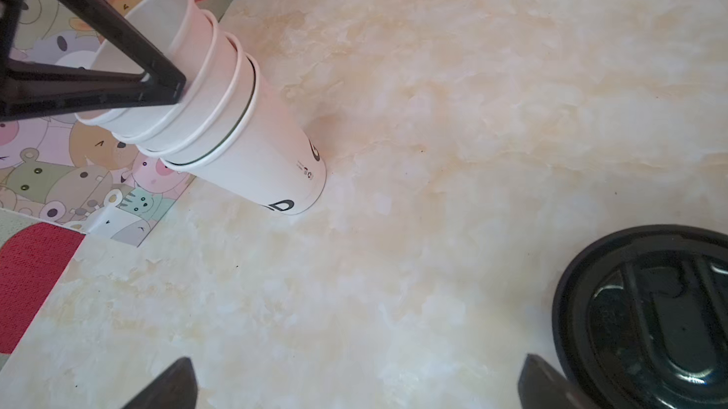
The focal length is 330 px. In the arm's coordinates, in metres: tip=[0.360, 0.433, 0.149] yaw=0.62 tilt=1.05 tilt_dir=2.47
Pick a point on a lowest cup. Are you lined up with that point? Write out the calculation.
Lowest cup: pixel (282, 159)
Spot straight below the gripper: (448, 379)
Offset right in the image ≈ -0.086 m
Offset up in the image ≈ 0.130 m
Image right, in the arm's axes = (cos(yaw), sin(yaw)) = (cos(0.62), sin(0.62)) = (0.814, 0.581)
Image up, in the arm's axes = (-sin(yaw), cos(yaw)) = (-0.581, 0.814)
Move = offset right × image right + offset up × image up = -0.086 × (0.814, 0.581) + 0.130 × (-0.581, 0.814) = (-0.146, 0.056) m
Goal = tip + move = (0.360, 0.433) + (-0.146, 0.056) = (0.214, 0.489) m
Length of the move = √((-0.146)² + 0.056²) = 0.156 m
Lined up (within 0.02 m)? 0.156 ≥ 0.02, so no
